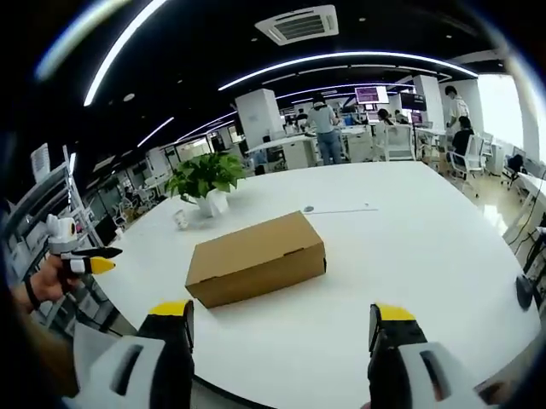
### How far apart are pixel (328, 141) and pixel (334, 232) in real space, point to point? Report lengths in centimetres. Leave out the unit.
255.8

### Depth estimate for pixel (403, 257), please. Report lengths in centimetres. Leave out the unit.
34.3

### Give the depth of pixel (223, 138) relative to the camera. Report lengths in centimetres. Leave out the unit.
574.2

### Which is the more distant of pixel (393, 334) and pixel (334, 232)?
pixel (334, 232)

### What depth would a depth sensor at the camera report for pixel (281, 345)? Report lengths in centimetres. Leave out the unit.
25.7

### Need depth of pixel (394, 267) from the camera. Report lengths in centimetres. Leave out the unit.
32.9

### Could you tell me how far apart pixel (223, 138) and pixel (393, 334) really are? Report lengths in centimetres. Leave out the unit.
677.6

